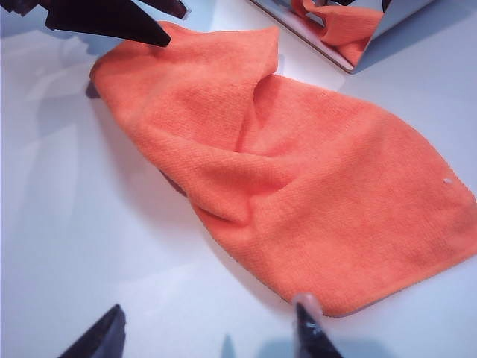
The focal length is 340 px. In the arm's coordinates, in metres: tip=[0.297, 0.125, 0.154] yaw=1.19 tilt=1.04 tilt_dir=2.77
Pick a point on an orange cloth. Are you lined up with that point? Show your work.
Orange cloth: at (315, 186)
Where the gripper would land if it went straight down: (228, 336)
Error right in the picture ≈ 0.052 m
Error up in the picture ≈ 0.085 m
Picture right, in the arm's axes = (cos(yaw), sin(yaw)) = (cos(1.19), sin(1.19)) = (0.372, 0.928)
Picture up, in the arm's axes = (-sin(yaw), cos(yaw)) = (-0.928, 0.372)
Move = error right × picture right + error up × picture up = 0.052 × (0.372, 0.928) + 0.085 × (-0.928, 0.372) = (-0.060, 0.080) m
Goal = tip + move = (0.297, 0.125) + (-0.060, 0.080) = (0.237, 0.205) m
Length of the move = √((-0.060)² + 0.080²) = 0.100 m
Lined up (within 0.02 m)? 0.100 ≥ 0.02, so no
